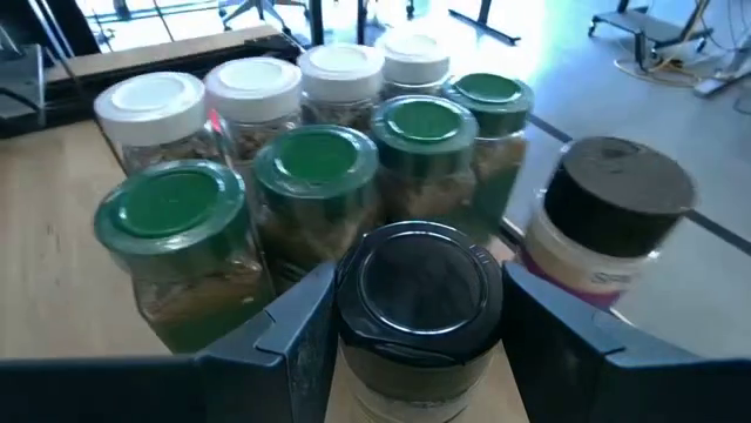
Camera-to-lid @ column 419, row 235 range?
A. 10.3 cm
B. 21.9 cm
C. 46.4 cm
A.
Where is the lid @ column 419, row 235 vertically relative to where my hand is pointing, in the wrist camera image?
up: 1.4 cm
